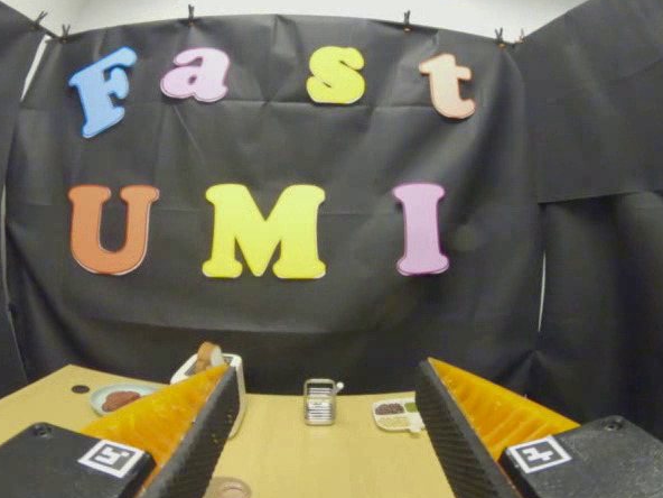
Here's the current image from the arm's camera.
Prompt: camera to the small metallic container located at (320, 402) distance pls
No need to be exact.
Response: Approximately 80 centimetres.

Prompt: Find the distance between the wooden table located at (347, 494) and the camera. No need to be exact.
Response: About 49 centimetres.

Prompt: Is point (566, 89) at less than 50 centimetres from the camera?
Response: nope

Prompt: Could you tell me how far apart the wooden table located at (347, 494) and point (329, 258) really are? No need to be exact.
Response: That's roughly 71 centimetres.

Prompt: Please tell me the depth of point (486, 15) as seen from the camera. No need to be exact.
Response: Somewhere near 122 centimetres.

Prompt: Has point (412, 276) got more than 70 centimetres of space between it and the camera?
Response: yep

